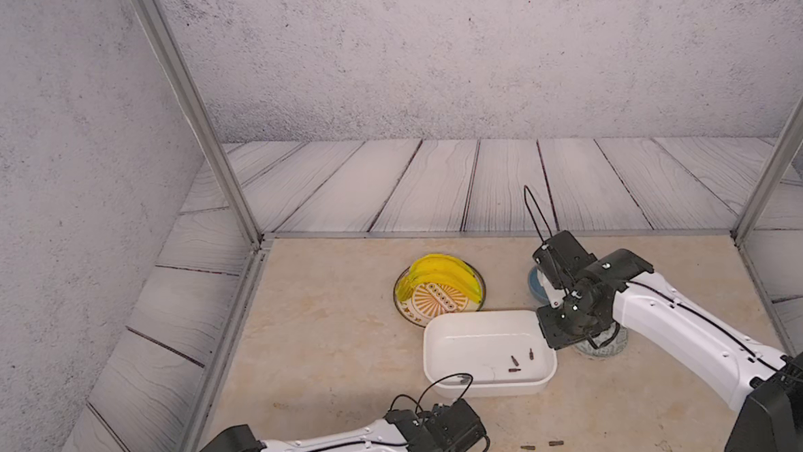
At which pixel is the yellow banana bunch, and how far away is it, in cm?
(433, 268), 109.3 cm
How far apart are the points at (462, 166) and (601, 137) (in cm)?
30.0
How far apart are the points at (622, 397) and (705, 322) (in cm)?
45.3
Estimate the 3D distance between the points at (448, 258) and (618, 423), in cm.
47.0
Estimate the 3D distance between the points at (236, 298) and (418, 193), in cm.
47.9
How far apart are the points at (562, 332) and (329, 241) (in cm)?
68.2
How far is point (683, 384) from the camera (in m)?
0.98
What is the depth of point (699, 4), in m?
0.88
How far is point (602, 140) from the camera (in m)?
1.08
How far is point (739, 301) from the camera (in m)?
1.10
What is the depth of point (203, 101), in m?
1.00
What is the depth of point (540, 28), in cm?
90.7
